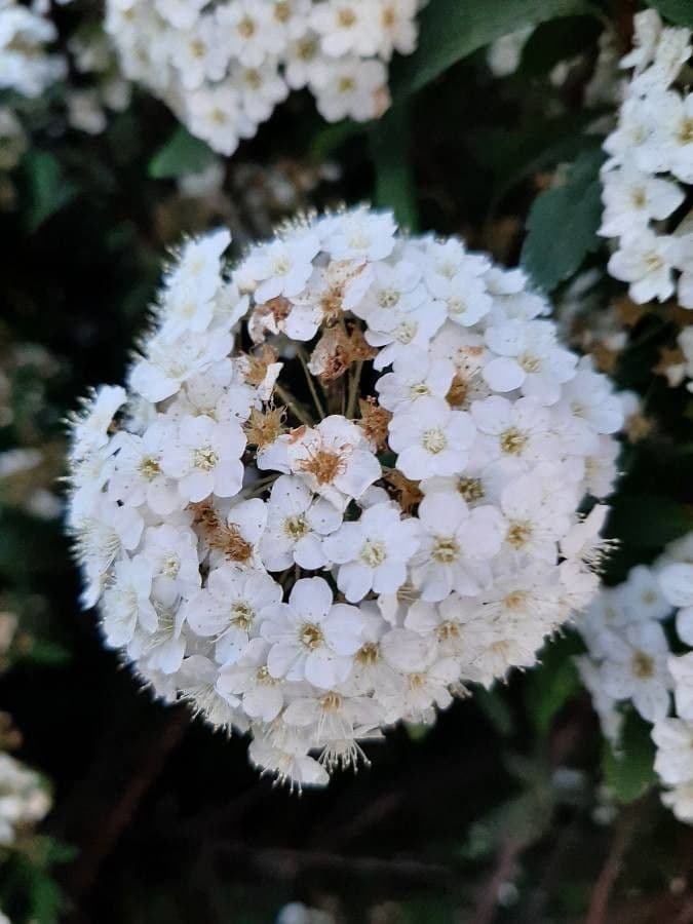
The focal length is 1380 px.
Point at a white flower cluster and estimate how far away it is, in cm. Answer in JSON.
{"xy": [340, 484], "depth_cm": 11.6}
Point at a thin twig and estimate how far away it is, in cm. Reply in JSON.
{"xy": [124, 803], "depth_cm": 18.6}
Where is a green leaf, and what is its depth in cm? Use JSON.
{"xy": [565, 224], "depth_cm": 13.8}
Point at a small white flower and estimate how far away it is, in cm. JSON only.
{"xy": [455, 546], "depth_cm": 11.5}
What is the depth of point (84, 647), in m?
0.203
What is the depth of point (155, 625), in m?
0.120
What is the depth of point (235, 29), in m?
0.149
